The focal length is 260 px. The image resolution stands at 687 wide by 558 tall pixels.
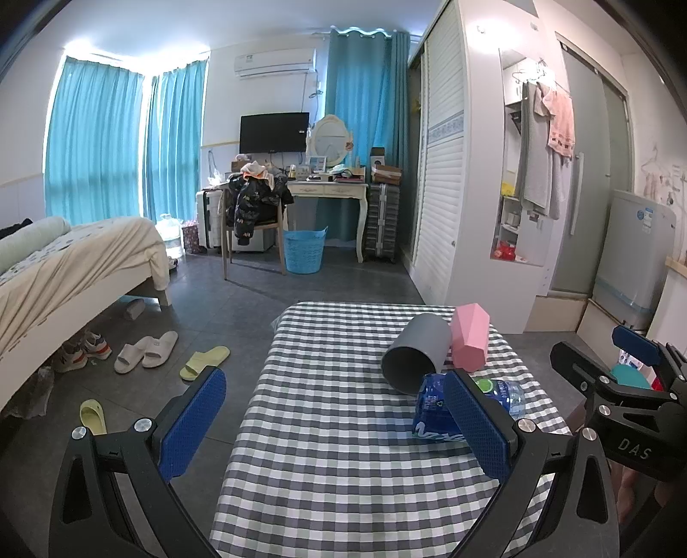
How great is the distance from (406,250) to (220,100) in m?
2.606

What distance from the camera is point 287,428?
244 millimetres

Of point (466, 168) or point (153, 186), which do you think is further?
point (153, 186)

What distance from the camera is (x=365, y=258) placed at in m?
2.382

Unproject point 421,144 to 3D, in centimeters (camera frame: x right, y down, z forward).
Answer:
(70.9, -121.1, 182.4)

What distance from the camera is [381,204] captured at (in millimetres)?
2136

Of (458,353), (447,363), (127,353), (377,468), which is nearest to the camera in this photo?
(377,468)

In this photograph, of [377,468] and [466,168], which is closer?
[377,468]

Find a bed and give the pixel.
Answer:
(65,266)

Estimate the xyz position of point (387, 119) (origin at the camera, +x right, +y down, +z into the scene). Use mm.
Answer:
(520, -1708, 2158)

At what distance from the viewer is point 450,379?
101mm

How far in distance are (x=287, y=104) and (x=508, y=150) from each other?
2180mm

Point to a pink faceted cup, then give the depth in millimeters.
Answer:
(468, 338), 317 millimeters

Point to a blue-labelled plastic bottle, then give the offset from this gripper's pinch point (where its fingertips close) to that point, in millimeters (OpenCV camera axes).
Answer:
(434, 411), offset (90, 70, 77)

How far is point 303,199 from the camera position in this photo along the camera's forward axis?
249.1 centimetres

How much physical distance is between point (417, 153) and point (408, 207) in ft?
1.880

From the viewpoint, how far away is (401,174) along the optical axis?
2251 mm

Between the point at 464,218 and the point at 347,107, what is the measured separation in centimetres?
190.5

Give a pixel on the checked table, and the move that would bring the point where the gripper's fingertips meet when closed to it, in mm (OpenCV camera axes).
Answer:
(326, 429), offset (-8, 104, 117)

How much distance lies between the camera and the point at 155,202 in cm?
272.0

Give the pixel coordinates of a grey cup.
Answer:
(414, 353)

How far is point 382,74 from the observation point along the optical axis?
193.1 centimetres
